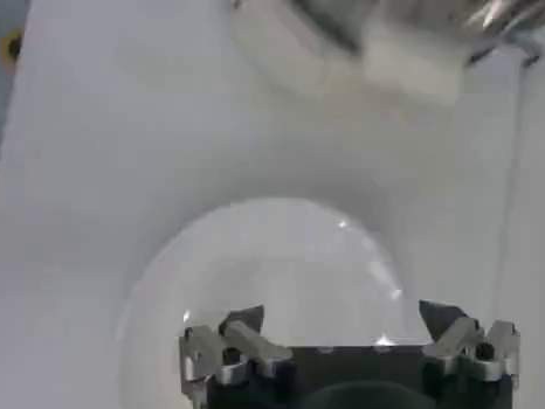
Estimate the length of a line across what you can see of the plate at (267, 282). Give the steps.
Physical size ≈ 29.2 cm
Edges: (115, 348), (384, 253)
Size in pixels = √((384 - 115)² + (348 - 253)²) = 285 px
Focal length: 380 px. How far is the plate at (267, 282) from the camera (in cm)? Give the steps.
Depth = focal length × physical size / size in pixels = 380 × 29.2 / 285 = 38.9 cm
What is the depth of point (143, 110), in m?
0.373
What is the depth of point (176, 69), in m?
0.385
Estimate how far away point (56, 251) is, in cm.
34.4
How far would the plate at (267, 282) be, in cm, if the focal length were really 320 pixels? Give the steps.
Depth = focal length × physical size / size in pixels = 320 × 29.2 / 285 = 32.8 cm
